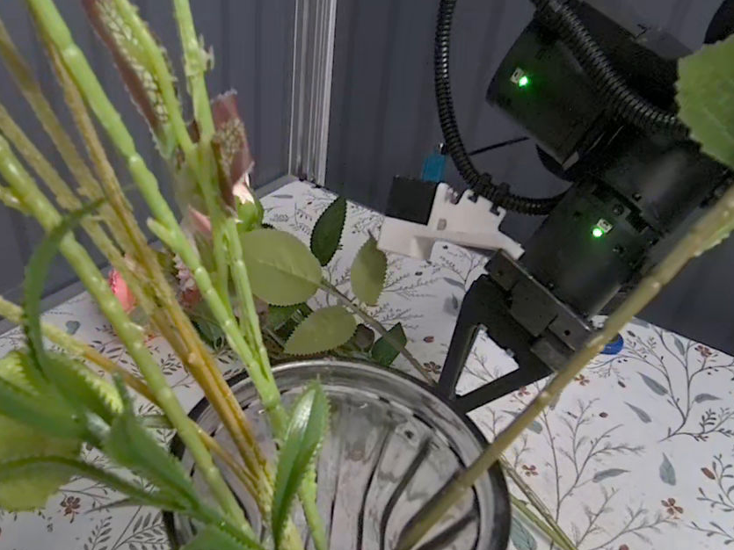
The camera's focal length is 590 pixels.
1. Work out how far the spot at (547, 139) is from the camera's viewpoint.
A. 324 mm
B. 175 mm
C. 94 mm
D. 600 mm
A
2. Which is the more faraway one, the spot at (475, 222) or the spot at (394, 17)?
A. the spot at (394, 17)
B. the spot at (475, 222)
A
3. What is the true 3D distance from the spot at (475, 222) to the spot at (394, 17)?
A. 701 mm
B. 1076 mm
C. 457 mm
C
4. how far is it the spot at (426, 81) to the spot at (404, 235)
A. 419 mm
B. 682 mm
A
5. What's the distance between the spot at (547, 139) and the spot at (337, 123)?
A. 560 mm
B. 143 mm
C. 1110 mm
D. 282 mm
A
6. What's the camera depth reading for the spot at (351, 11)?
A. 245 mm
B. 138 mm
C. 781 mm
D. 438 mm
C
